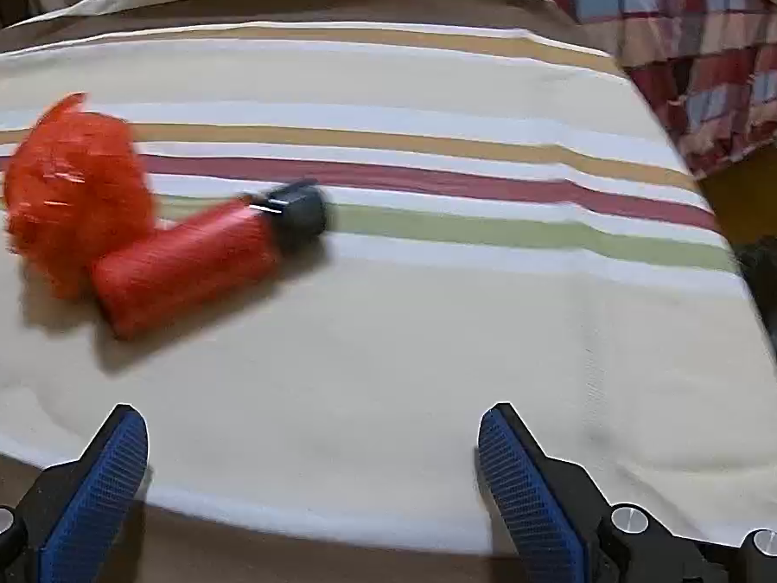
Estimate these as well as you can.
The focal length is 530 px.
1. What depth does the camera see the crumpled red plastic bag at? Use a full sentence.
The scene depth at the crumpled red plastic bag is 13.6 cm.
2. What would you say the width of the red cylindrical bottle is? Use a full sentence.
The red cylindrical bottle has a width of 2.3 cm.
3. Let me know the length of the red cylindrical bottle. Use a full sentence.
A ruler laid along the red cylindrical bottle would read about 6.7 cm.
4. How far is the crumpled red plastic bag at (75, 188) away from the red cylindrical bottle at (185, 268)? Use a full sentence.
The distance of the crumpled red plastic bag from the red cylindrical bottle is about 3.9 cm.
